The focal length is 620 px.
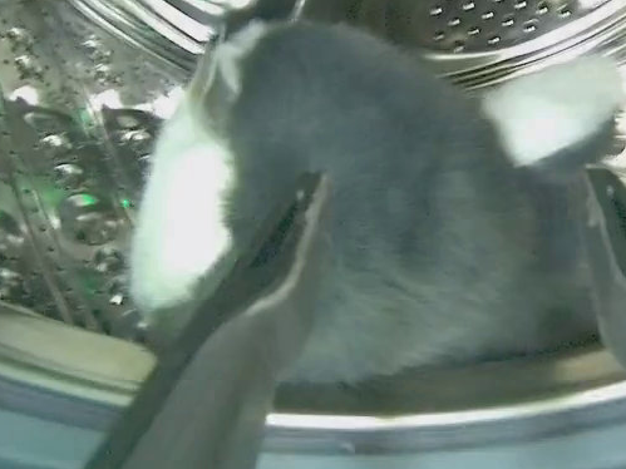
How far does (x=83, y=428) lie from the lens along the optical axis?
0.163m

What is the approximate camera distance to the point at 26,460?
15.3 centimetres

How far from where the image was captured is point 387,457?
17.5 centimetres

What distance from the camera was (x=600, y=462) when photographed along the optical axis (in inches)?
6.37

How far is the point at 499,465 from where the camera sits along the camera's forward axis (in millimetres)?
171
